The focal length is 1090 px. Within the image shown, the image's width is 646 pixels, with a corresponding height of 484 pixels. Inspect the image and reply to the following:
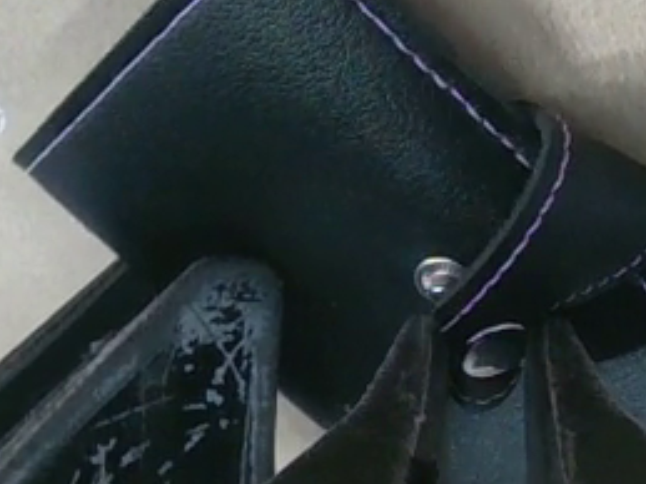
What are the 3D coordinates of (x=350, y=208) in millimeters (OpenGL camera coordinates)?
(4, 5, -148)

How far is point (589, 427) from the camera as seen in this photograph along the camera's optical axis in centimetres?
9.9

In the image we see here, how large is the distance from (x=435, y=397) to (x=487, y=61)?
5.0cm

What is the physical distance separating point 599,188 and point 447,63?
0.078 ft

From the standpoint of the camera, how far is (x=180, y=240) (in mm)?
166

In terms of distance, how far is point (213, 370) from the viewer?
16.0 cm

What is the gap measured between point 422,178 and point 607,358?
0.116 feet

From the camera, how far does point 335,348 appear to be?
0.552 feet

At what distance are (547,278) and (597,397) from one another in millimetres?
28

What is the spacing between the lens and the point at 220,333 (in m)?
0.160

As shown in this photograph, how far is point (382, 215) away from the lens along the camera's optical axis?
147mm

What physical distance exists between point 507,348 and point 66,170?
0.229 feet

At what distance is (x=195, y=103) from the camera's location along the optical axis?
147 mm

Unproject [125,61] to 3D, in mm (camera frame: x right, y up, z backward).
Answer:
(-25, 24, -148)

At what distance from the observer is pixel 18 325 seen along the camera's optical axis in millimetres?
253

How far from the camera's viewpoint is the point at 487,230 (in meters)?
0.141

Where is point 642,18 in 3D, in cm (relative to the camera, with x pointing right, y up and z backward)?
(3.8, 2.6, -12.3)
